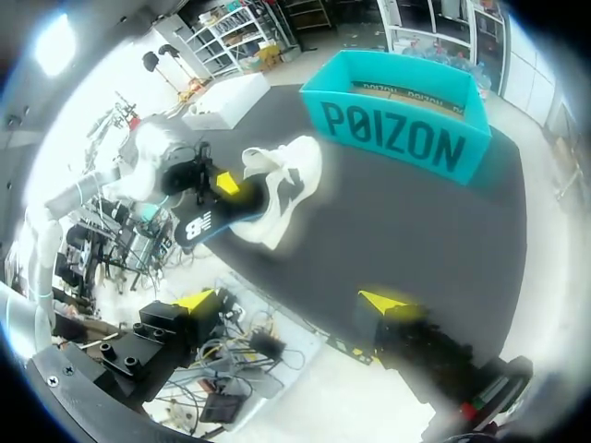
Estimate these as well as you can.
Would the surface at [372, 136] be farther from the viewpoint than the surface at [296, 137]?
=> no
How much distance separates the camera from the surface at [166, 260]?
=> Looking through the camera, the surface at [166, 260] is about 1.7 m away.
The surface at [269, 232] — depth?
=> The z-distance from the camera to the surface at [269, 232] is 0.4 m.
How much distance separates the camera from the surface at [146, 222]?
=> Seen from the camera, the surface at [146, 222] lies at a depth of 1.9 m.
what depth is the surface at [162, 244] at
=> Looking through the camera, the surface at [162, 244] is about 1.8 m away.
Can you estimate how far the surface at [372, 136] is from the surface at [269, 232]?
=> In the real scene, the surface at [269, 232] and the surface at [372, 136] are separated by 0.3 m, point to point.
